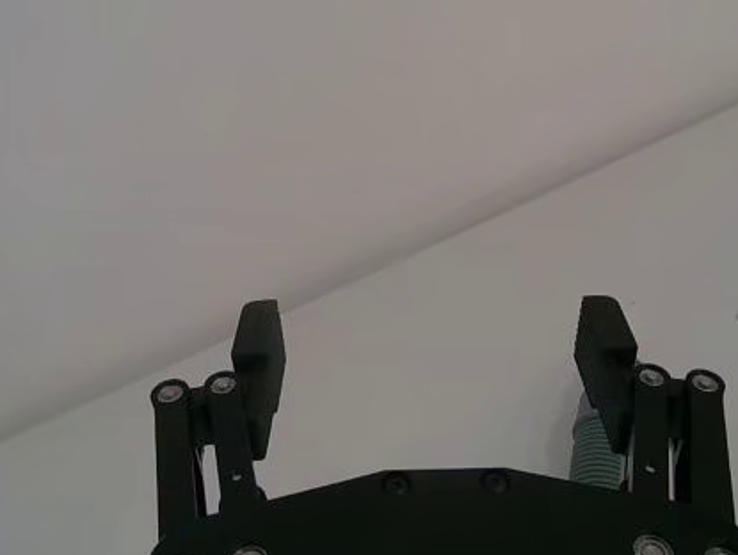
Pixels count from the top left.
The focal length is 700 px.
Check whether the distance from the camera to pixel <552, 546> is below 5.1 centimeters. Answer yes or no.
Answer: no
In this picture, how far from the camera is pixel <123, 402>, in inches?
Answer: around 15.2 inches
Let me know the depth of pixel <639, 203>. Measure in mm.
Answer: around 430 millimeters
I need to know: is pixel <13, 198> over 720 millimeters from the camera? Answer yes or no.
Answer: no
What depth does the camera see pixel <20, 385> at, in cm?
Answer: around 37.4 centimeters
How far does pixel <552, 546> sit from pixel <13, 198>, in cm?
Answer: around 30.8 centimeters
